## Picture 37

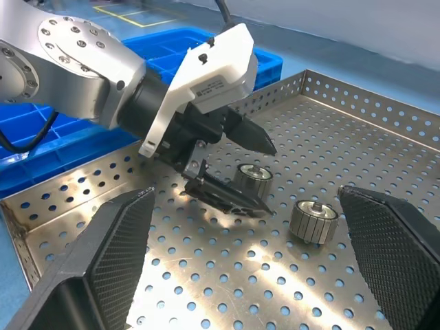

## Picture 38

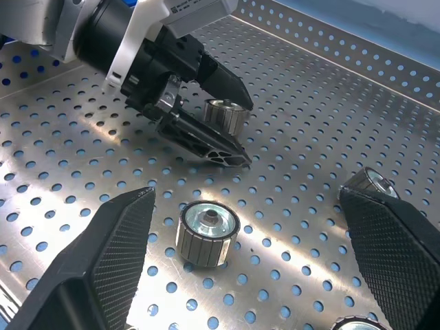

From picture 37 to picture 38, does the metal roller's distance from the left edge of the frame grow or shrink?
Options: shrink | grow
shrink
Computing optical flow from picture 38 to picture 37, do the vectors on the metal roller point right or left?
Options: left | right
right
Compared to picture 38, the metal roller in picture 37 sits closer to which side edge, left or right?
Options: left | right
right
